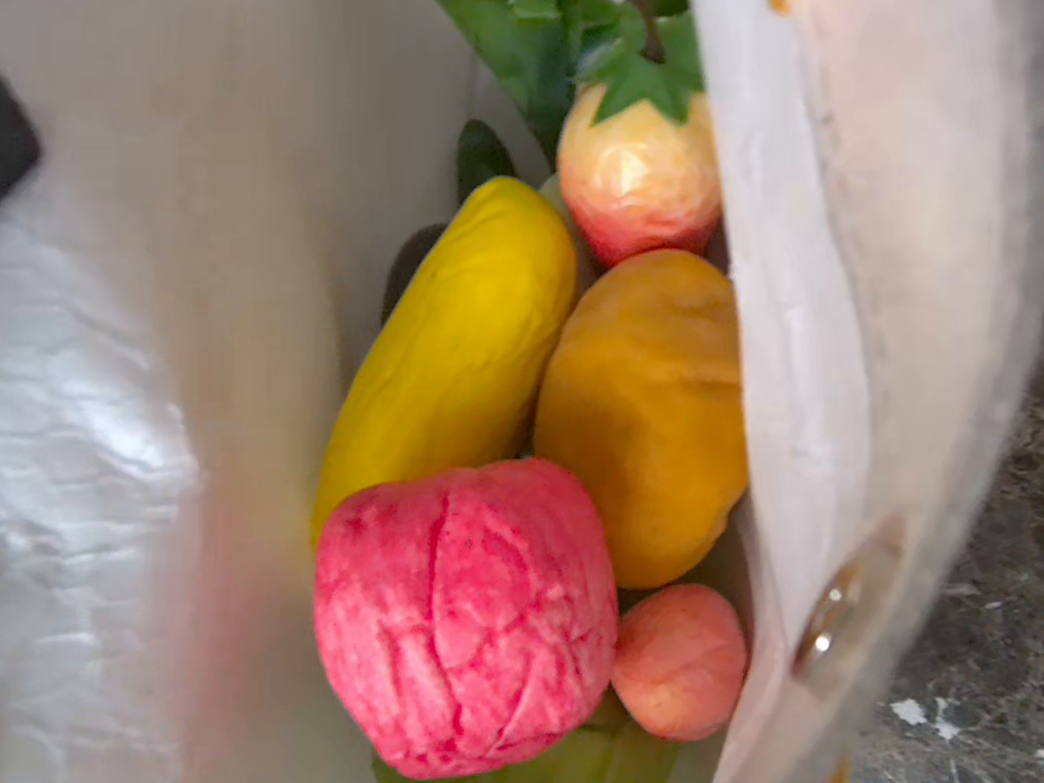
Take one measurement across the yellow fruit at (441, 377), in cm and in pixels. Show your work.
Physical size ≈ 4.4 cm
Endpoints: (375, 341), (527, 424)
Size in pixels = √((527 − 375)² + (424 − 341)²) = 173 px
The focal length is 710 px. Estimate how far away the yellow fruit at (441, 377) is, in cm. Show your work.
Distance = focal length × physical size ÷ size in pixels = 710 × 4.4 ÷ 173 = 18.1 cm
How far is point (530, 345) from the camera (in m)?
0.185
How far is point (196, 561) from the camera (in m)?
0.143
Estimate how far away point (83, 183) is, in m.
0.122
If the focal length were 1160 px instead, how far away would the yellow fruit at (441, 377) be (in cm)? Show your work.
Distance = focal length × physical size ÷ size in pixels = 1160 × 4.4 ÷ 173 = 29.5 cm
